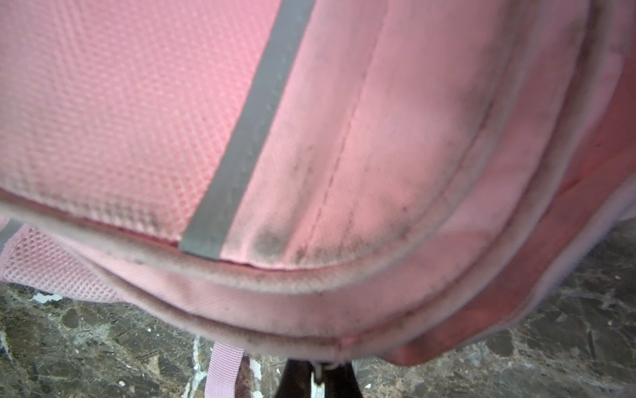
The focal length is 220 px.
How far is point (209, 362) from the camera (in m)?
0.174
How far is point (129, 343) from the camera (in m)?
0.185
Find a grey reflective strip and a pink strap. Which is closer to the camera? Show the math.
Grey reflective strip: pixel (281, 40), depth ~ 5.7 cm
Pink strap: pixel (226, 358), depth ~ 16.8 cm
Depths: 5.7 < 16.8
Closer to the camera: grey reflective strip
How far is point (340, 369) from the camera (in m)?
0.066
